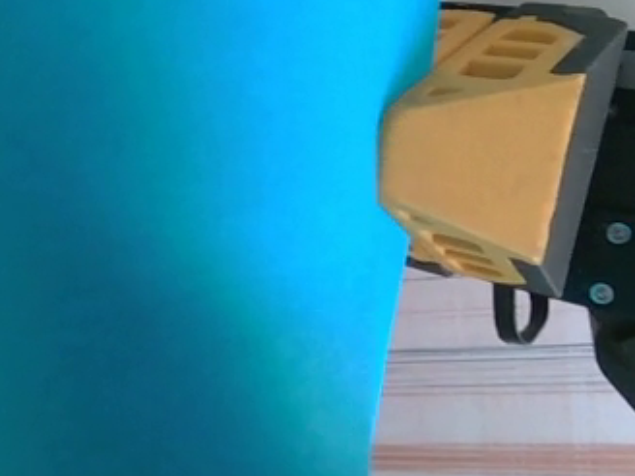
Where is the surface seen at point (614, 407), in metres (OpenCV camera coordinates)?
(0.266, 0.154, 0.724)

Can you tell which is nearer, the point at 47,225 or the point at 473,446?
the point at 47,225

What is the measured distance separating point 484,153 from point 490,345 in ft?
2.06

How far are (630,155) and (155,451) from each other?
166mm

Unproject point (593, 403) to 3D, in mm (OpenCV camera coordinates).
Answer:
(250, 153, 729)

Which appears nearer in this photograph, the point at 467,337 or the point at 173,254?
the point at 173,254

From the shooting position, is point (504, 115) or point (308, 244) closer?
point (308, 244)

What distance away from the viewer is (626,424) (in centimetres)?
72.6

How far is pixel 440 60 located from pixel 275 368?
0.12 meters

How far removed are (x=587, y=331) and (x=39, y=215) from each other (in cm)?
72.1

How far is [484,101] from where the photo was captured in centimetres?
13.1

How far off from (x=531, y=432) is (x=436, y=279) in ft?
0.58

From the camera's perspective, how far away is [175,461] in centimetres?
4.4

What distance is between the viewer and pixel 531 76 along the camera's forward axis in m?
0.14

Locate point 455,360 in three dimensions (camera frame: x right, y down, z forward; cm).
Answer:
(13.0, 11.9, 74.9)

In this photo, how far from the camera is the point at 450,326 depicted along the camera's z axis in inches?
29.11

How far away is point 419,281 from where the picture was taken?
0.73 metres

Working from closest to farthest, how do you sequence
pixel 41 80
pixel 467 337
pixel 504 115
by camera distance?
pixel 41 80 → pixel 504 115 → pixel 467 337

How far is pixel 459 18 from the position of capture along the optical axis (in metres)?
0.17

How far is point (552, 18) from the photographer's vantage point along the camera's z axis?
172 millimetres

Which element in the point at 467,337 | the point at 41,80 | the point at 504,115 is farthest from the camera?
the point at 467,337

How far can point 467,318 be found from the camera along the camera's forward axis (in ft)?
2.40
